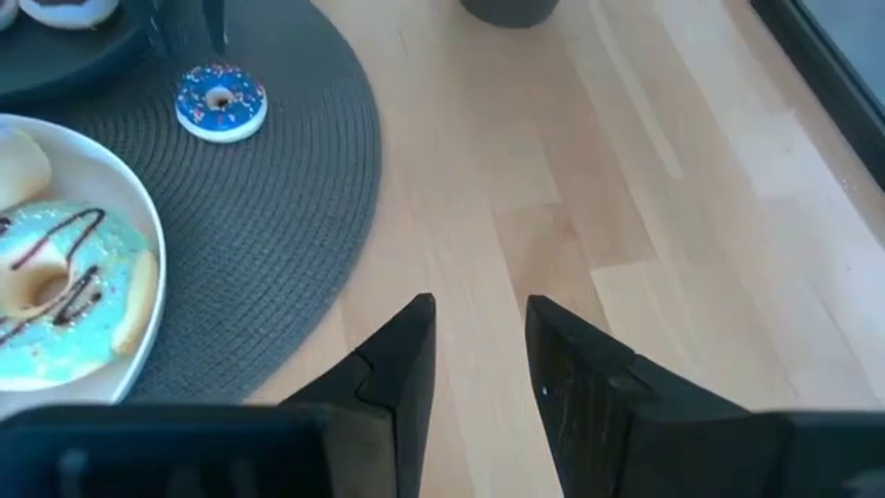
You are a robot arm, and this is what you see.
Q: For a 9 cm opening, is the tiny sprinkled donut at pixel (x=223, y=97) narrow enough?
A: Yes
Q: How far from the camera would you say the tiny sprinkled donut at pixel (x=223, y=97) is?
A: 26.1 cm
